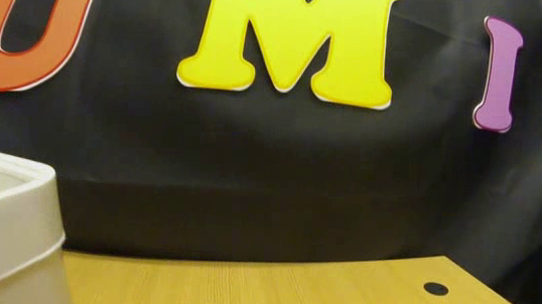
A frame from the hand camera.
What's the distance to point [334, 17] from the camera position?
19.5 inches
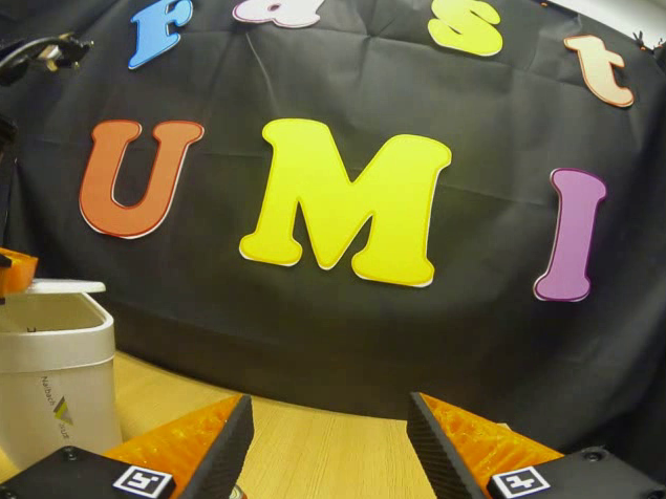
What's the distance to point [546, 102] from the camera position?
24.4 inches
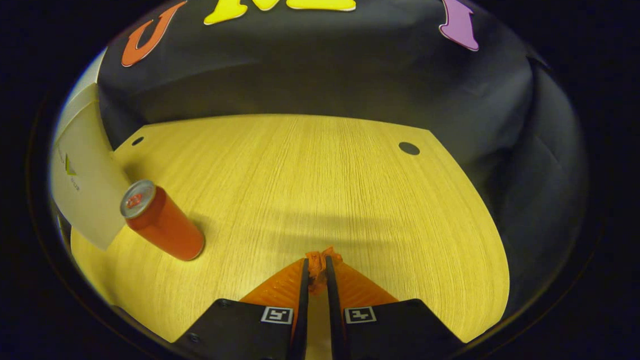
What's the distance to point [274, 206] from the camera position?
9.4 inches
